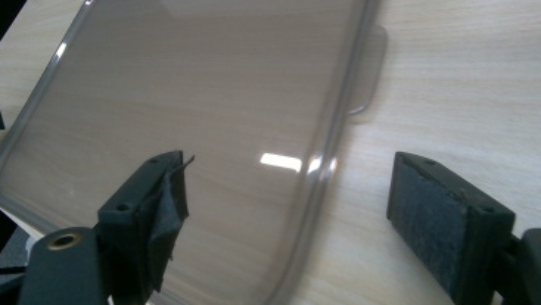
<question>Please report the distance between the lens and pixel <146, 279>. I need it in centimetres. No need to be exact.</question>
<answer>about 7 centimetres</answer>
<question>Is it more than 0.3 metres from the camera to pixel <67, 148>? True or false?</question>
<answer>false</answer>
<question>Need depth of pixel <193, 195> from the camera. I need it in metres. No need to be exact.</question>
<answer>about 0.17 metres</answer>
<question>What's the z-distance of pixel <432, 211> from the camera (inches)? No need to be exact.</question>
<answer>about 3 inches</answer>
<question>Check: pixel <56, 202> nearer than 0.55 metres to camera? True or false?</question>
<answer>true</answer>
